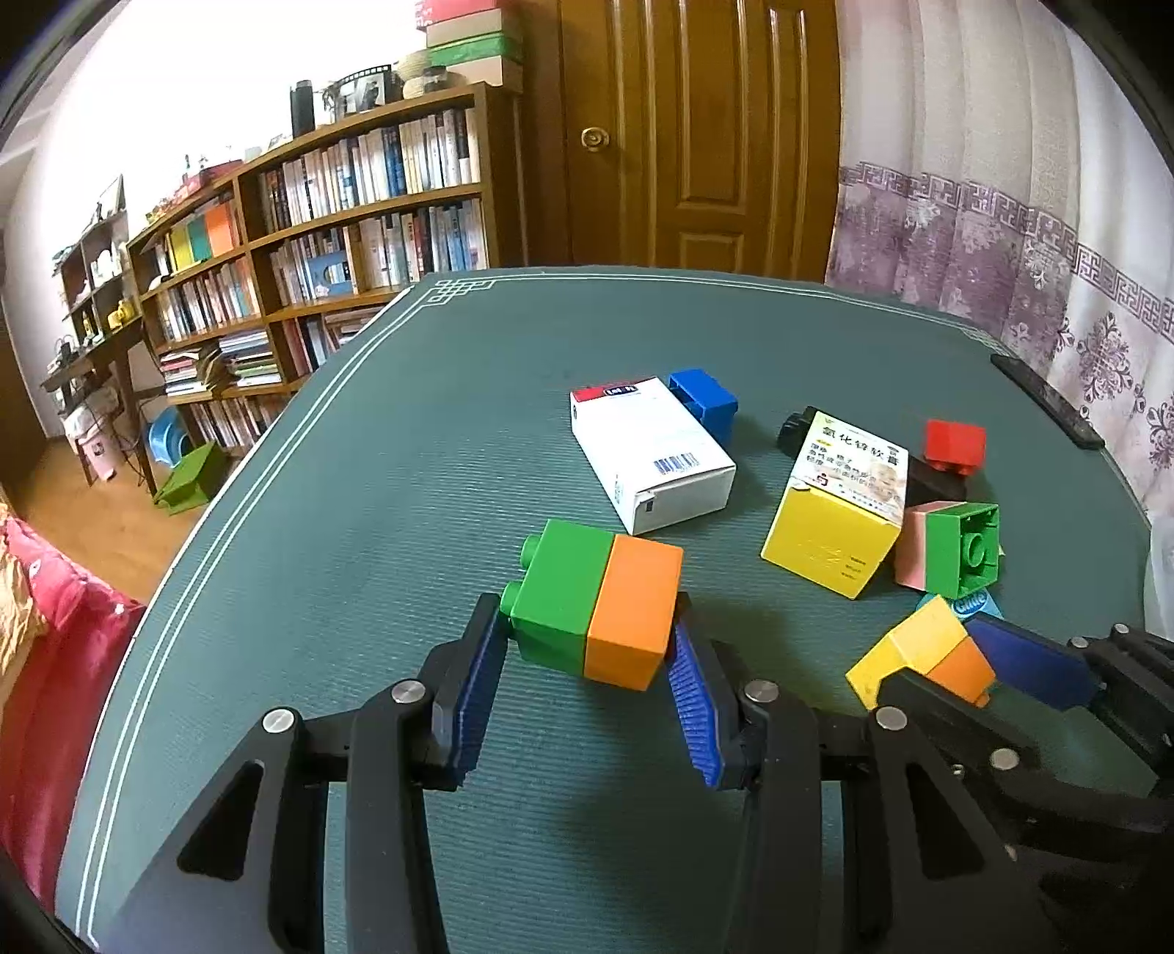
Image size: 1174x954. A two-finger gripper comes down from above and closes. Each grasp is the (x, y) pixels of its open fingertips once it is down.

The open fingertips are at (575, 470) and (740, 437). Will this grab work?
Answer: Yes

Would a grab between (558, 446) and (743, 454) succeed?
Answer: Yes

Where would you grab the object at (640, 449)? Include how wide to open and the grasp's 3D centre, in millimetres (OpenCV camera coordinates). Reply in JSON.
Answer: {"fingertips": [[575, 467], [740, 442]], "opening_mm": 83, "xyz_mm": [39, -17, 209]}

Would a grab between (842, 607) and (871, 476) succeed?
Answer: Yes

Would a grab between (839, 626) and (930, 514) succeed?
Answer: No

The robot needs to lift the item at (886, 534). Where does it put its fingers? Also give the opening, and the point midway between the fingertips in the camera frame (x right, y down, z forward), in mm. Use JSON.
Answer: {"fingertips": [[761, 488], [899, 548]], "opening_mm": 66, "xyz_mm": [103, 11, 165]}

